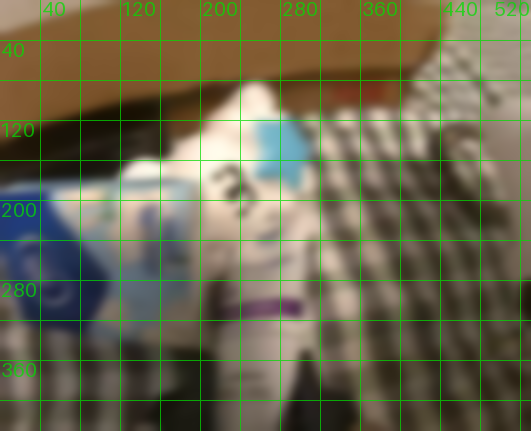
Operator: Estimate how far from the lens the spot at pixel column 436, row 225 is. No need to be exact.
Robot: Its depth is about 0.15 metres.
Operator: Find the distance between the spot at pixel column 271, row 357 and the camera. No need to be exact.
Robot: Somewhere near 0.10 metres.
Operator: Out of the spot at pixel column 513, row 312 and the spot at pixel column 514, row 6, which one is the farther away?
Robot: I'd go with the spot at pixel column 514, row 6.
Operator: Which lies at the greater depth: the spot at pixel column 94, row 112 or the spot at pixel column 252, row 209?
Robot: The spot at pixel column 94, row 112 is further away.
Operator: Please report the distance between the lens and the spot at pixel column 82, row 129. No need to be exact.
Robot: Approximately 0.14 metres.
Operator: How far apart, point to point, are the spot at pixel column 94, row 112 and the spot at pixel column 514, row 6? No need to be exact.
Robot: Approximately 0.50 metres.
